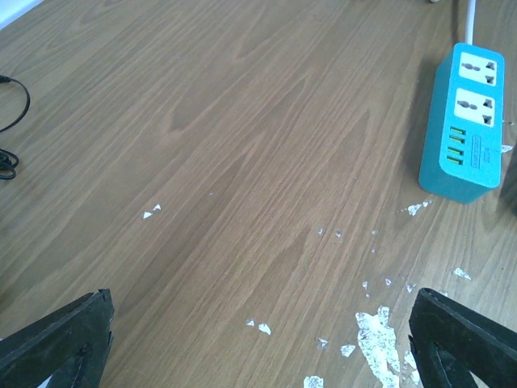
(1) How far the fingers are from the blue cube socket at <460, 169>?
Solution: 22.7 centimeters
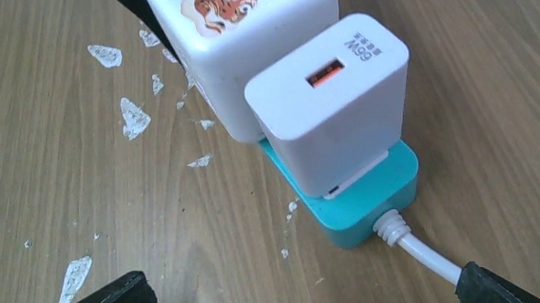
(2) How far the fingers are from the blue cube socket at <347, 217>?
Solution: 5.3 centimeters
